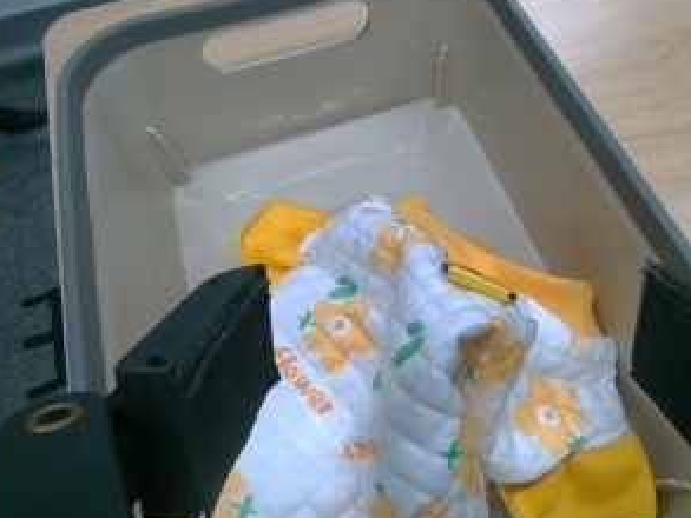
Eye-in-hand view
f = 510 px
How much farther the spot at pixel <185, 191> is than the flowered cloth at <397, 382> from the camera: 15.1cm.
The range from the camera to the bin at <595, 135> is 18.1cm.
From the viewpoint of this photo, the spot at pixel <277, 316> is 20.2cm away.
Measured in 3D, the distance from the spot at pixel <498, 403> to the bin at <595, 135> is 10.5cm.
Along the camera's viewing axis, the spot at pixel <270, 201> is 28.9cm out.
In this image, the depth of the spot at pixel <404, 500> is roughly 14.1cm.
The distance from the flowered cloth at <397, 382> to the spot at pixel <211, 427> is 7.8cm.
The camera's distance to the spot at pixel <498, 403> comes out to 15.3cm.
